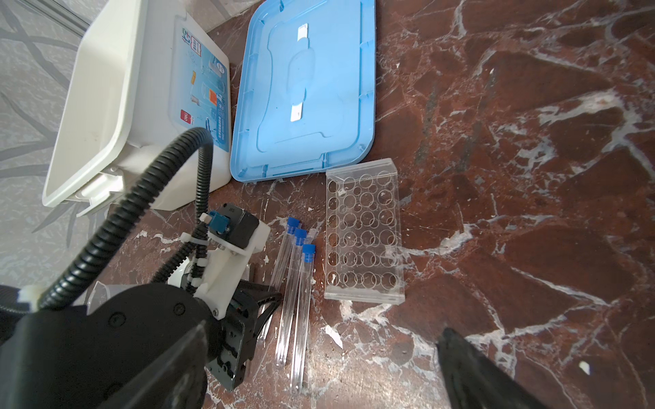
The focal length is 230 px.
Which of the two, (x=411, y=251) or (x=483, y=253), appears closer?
(x=483, y=253)

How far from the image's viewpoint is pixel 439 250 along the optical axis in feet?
0.748

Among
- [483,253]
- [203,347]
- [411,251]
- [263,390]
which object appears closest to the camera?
[203,347]

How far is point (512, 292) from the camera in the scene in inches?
7.68

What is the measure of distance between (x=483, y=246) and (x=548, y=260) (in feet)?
0.145

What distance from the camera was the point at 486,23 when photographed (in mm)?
250

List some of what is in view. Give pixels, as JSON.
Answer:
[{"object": "clear multi-hole rack", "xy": [363, 240]}]

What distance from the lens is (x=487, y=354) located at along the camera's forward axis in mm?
195

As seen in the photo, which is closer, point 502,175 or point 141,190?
point 141,190

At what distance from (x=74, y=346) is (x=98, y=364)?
0.012 m

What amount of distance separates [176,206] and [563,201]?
21.46 inches

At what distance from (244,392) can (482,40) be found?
48.6cm

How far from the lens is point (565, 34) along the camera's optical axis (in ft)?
0.701

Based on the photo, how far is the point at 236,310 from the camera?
20.9 cm

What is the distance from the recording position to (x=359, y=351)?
24.6 centimetres

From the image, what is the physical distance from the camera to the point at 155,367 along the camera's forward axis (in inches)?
2.84

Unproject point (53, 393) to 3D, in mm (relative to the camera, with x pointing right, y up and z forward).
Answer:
(-99, -65, 85)

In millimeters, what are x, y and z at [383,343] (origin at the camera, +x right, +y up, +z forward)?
(66, -131, 235)
